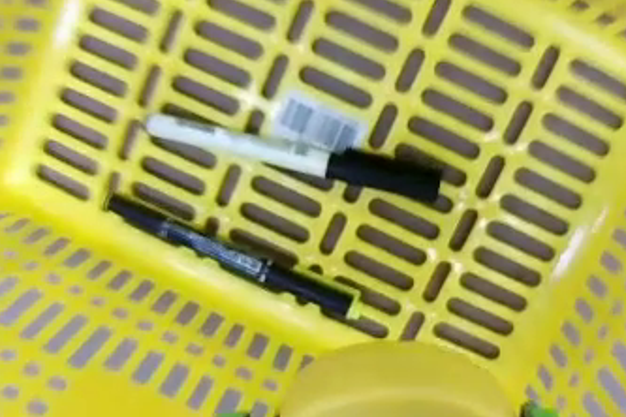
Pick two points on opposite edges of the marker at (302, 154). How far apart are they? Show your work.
True span ≈ 13.5 cm
Opposite edges: (146, 118), (439, 187)
Span in the image = √((439 − 146)² + (187 − 118)²) = 301 px
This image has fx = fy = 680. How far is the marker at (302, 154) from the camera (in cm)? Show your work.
Distance = focal length × true span / span in the image = 680 × 13.5 / 301 = 30.5 cm
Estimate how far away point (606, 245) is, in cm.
29.5
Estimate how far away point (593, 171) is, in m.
0.302
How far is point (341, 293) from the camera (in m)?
0.315
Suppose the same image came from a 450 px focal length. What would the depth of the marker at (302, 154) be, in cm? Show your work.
Distance = focal length × true span / span in the image = 450 × 13.5 / 301 = 20.2 cm
